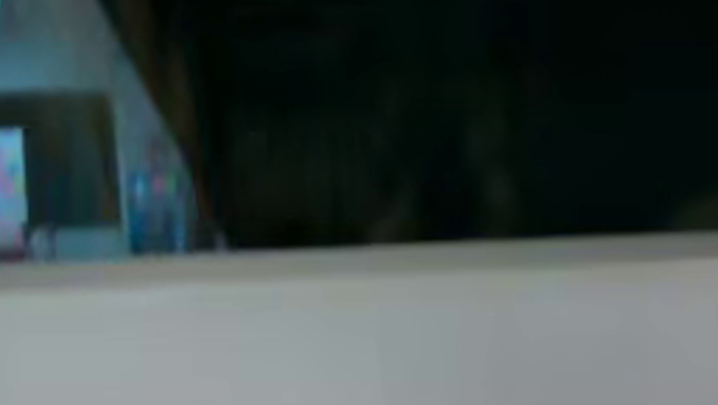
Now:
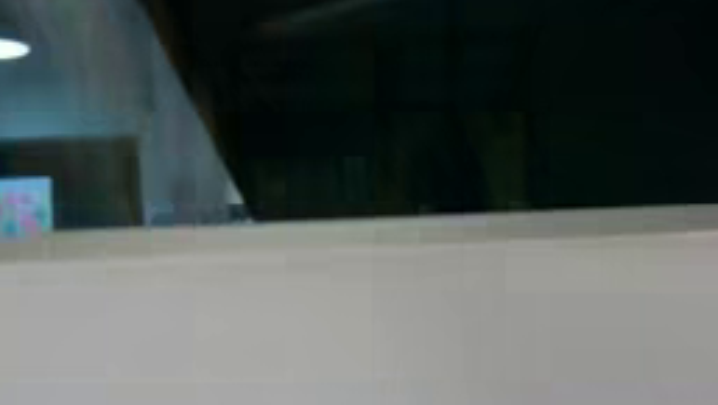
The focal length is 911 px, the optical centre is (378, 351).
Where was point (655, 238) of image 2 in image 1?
[641, 265]
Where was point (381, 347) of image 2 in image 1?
[366, 375]
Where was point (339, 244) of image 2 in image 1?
[324, 272]
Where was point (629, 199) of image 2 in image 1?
[616, 218]
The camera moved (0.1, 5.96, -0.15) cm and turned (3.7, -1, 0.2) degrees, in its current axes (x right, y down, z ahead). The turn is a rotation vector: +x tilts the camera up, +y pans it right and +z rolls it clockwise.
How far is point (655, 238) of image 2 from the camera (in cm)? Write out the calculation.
Same point in image 1: (641, 265)
Lens distortion: small
Without the rotation = (641, 265) rotated by (-3.7, 1, -0.2) degrees = (657, 323)
Shift in y = 323 - 238 = 85 px
Pixels from centre = 323 - 351 = -28 px
Depth = (focal length · move down - pixels from centre · move ahead) / shift = (911 · 5.96 - (-28) · (-0.15)) / 85 = (5429.56 - 4.2) / 85 = 5425.36 / 85 = 63.8 cm
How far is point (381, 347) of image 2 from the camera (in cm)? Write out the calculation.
Same point in image 1: (366, 375)
Lens distortion: small
Without the rotation = (366, 375) rotated by (-3.7, 1, -0.2) degrees = (382, 434)
Shift in y = 434 - 347 = 87 px
Pixels from centre = 434 - 351 = 83 px
Depth = (focal length · move down - pixels from centre · move ahead) / shift = (911 · 5.96 - 83 · (-0.15)) / 87 = (5429.56 - (-12.45)) / 87 = 5442.01 / 87 = 62.6 cm
